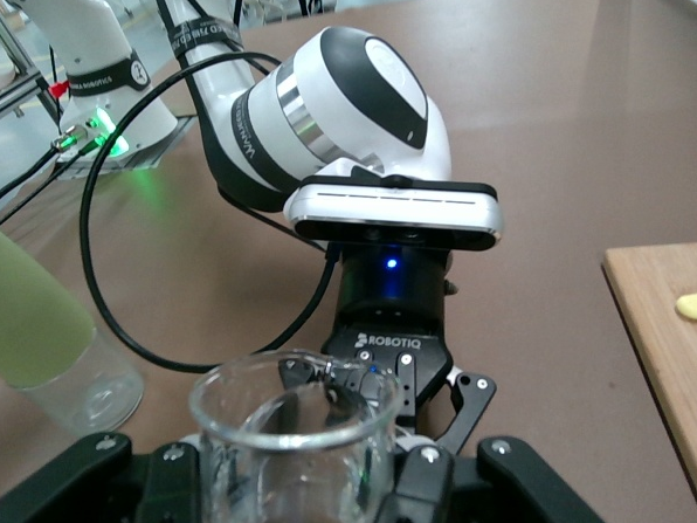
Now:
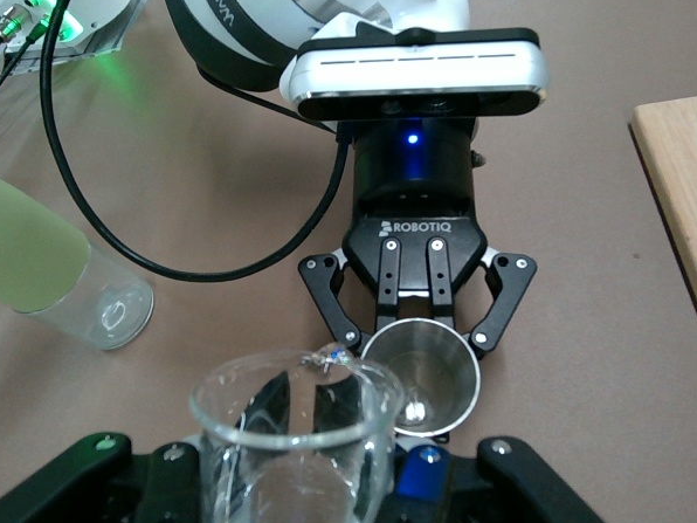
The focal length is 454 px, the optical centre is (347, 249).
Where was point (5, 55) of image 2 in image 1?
[56, 163]
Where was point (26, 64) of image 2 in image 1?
[71, 172]
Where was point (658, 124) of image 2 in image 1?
[626, 266]
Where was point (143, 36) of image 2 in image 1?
[178, 158]
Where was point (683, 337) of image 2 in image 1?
[661, 471]
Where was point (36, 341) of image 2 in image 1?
[15, 425]
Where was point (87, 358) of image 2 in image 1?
[62, 447]
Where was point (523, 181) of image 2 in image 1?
[505, 308]
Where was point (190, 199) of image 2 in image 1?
[194, 300]
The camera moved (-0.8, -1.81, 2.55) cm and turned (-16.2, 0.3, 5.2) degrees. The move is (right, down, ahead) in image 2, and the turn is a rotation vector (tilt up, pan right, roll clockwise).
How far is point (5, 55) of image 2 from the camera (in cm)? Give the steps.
Match in image 1: (56, 163)
Lens distortion: small
Without the rotation = (56, 163) rotated by (16.2, -0.3, -5.2) degrees = (12, 49)
Shift in x = 12 − 5 = 7 px, too small to triangulate
Depth by eye ≈ 72.5 cm
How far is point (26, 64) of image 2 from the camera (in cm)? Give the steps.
Match in image 1: (71, 172)
Lens distortion: small
Without the rotation = (71, 172) rotated by (16.2, -0.3, -5.2) degrees = (31, 58)
Shift in y = 58 − 64 = -6 px, too small to triangulate
Depth by eye ≈ 71.6 cm
